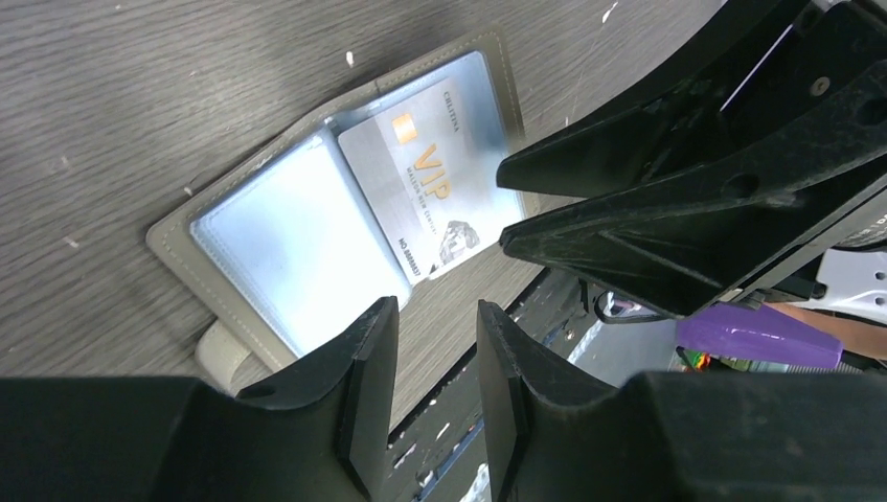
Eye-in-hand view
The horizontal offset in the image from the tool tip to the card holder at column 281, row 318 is 6.0 centimetres left.
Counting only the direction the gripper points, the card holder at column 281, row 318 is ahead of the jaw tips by 1.2 centimetres.
